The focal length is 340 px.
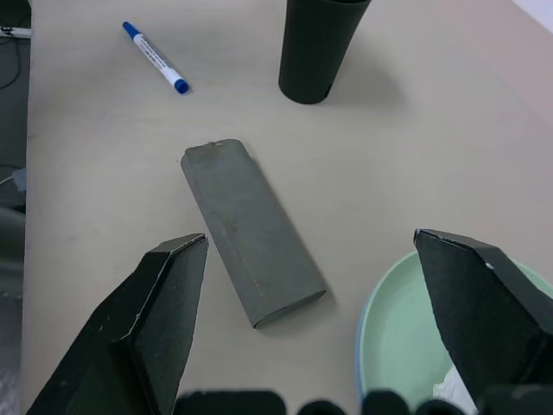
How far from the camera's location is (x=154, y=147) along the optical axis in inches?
11.79

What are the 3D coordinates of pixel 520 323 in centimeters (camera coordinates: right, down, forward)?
(4.6, 2.2, 6.3)

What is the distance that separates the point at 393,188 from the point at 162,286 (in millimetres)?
293

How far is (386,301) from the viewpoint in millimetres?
247

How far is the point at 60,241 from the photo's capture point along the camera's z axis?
24.6 centimetres

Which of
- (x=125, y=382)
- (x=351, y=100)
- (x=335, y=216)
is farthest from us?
(x=351, y=100)

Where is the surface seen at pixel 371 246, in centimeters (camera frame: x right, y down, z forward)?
(8.3, 3.3, 28.7)

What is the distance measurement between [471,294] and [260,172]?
0.793 feet

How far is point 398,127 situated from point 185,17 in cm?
28.0

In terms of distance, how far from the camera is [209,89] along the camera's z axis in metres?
0.348

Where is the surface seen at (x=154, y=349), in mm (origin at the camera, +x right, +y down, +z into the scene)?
(-23, 28, 65)

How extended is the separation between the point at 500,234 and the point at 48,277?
0.377 metres

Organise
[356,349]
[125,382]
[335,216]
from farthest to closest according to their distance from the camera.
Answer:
[335,216] → [356,349] → [125,382]

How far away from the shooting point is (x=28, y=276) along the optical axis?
23.1 cm

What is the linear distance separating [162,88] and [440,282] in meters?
0.321

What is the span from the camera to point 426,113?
15.20 inches

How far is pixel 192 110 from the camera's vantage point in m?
0.329

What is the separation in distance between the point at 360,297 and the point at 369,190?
106mm

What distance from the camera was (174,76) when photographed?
33.5 centimetres

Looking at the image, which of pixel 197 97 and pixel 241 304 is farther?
pixel 197 97

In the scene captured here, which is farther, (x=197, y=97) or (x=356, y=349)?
(x=197, y=97)

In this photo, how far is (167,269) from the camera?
74 millimetres

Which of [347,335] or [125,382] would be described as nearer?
[125,382]
